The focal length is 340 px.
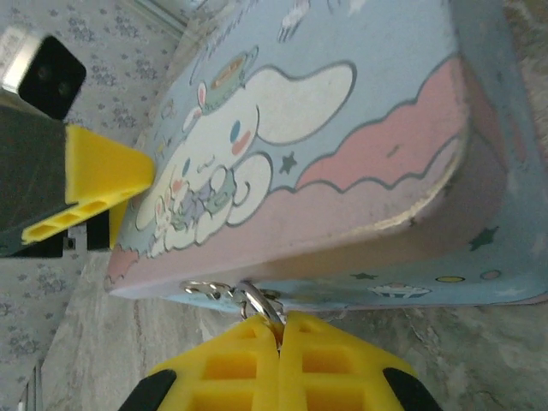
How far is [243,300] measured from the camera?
10.0 centimetres

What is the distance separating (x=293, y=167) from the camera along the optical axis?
7.4cm

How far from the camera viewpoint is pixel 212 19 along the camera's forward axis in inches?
20.57

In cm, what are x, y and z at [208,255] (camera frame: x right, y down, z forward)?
(-1.8, 1.4, 9.1)

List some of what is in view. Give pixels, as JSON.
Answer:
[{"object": "small silvery metal ring", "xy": [249, 300]}]

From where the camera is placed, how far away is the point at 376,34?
6.8 centimetres

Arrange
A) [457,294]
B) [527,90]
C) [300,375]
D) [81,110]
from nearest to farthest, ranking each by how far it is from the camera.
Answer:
[300,375]
[457,294]
[527,90]
[81,110]

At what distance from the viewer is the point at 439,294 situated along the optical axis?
90 millimetres

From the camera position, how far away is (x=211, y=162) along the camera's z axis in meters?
0.111

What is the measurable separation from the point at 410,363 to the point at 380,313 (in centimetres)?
2.0

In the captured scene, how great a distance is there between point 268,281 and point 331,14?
2.80 inches

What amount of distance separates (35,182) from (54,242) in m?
0.075

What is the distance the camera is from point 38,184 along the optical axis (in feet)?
0.443

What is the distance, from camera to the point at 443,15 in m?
0.056

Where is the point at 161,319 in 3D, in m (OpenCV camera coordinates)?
(-0.094, 0.094, 0.274)

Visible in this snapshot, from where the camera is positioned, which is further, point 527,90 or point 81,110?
point 81,110

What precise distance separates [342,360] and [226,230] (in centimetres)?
4.1

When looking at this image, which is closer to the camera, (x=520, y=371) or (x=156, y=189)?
(x=520, y=371)
